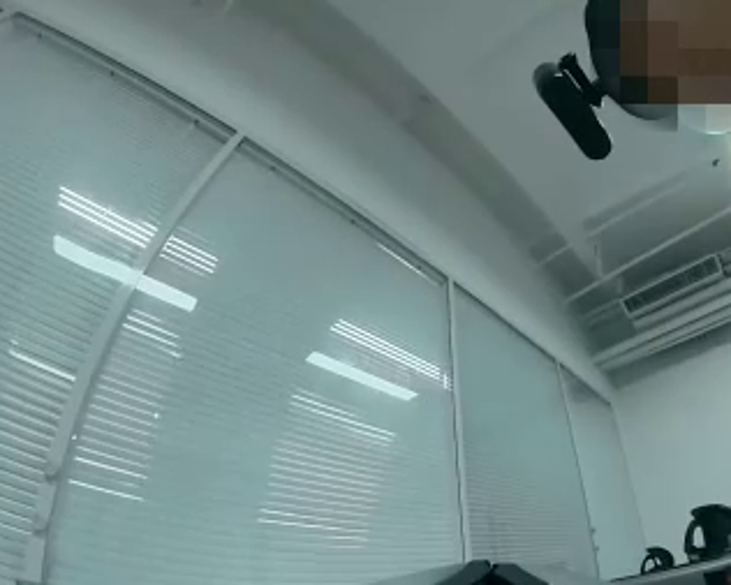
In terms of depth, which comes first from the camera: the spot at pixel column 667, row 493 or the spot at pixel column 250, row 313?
The spot at pixel column 250, row 313.

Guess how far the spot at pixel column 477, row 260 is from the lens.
2.10 m.

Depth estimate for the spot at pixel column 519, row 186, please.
2.46 m.

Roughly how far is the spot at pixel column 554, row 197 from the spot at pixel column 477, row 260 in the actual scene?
0.95 m.

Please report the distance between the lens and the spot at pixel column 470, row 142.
2.37 m.

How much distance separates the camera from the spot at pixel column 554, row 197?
2.43 m.

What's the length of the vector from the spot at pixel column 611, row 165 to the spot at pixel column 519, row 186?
0.70 m.

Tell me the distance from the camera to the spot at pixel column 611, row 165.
2.14 m.

